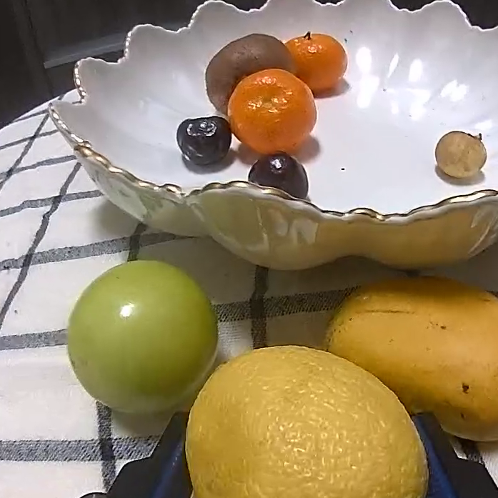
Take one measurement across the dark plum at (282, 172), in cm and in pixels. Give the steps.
Physical span ≈ 2.5 cm
Opposite edges: (255, 163), (307, 181)
Span in the image = √((307 - 255)² + (181 - 163)²) = 55 px
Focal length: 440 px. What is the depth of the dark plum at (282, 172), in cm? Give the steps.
Distance from the camera = focal length · physical span / span in the image = 440 · 2.5 / 55 = 20.0 cm
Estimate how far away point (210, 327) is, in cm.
12.7
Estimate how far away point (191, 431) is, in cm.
9.4
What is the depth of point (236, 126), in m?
0.209
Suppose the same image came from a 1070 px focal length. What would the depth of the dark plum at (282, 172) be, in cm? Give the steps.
Distance from the camera = focal length · physical span / span in the image = 1070 · 2.5 / 55 = 48.6 cm
